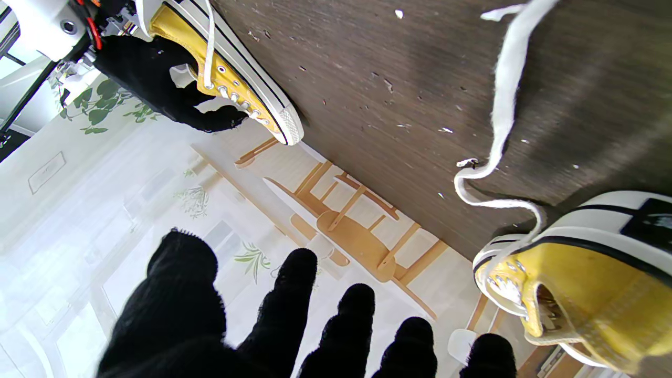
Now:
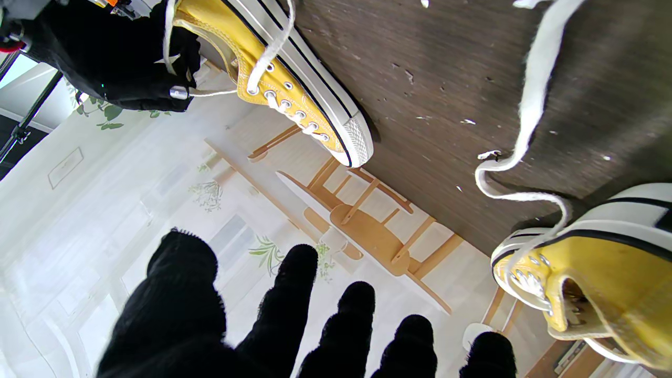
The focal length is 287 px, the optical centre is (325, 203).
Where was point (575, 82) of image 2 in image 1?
[542, 92]
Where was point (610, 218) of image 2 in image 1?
[580, 224]
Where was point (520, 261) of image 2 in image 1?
[499, 267]
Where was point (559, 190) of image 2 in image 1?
[533, 197]
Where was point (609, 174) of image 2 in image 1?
[578, 182]
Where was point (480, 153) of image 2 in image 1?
[458, 161]
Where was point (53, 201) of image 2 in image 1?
[33, 207]
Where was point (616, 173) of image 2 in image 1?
[585, 181]
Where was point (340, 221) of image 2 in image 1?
[327, 227]
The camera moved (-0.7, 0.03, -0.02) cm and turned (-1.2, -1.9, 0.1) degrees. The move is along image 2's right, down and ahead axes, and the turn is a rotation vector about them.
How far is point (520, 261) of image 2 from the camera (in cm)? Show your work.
Same point in image 1: (499, 267)
Lens distortion: small
With the camera's turn undone = (499, 267) rotated by (1.2, 1.9, -0.1) degrees = (512, 262)
Disparity in x = 512 - 520 = -8 px, too small to triangulate
Estimated depth ≈ 19.5 cm
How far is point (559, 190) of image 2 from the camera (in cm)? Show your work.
Same point in image 1: (533, 197)
Lens distortion: small
With the camera's turn undone = (533, 197) rotated by (1.2, 1.9, -0.1) degrees = (548, 190)
Disparity in x = 548 - 559 = -11 px
Pixels from centre = 548 - 325 = 223 px
Depth = (focal length · move right - pixels from centre · move ahead) / disparity = (287 · (-0.7) - 223 · (-0.02)) / (-11) = (-200.9 - (-4.46)) / (-11) = -196.44 / (-11) = 17.9 cm
